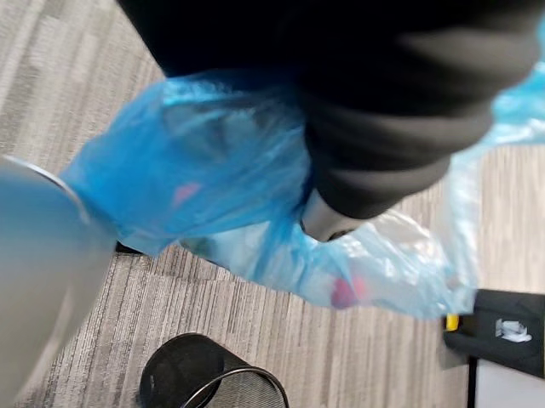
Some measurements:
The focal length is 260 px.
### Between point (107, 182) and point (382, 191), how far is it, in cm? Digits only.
10.9

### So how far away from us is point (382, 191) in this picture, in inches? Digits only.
2.7

